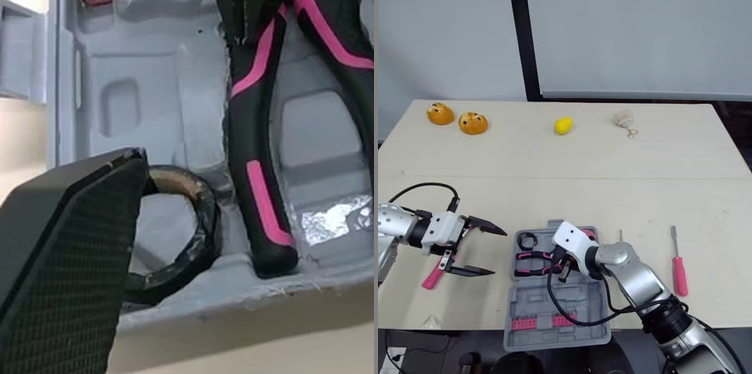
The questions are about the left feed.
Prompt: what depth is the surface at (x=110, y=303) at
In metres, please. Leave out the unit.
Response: 0.091

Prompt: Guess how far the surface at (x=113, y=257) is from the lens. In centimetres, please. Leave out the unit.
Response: 9.0

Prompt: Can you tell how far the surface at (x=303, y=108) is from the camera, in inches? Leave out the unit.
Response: 8.3

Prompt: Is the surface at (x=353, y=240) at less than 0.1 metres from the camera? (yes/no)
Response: no

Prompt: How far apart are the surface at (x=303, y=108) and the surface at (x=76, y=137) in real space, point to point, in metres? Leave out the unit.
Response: 0.079

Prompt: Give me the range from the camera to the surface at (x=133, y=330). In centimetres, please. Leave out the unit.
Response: 18.3

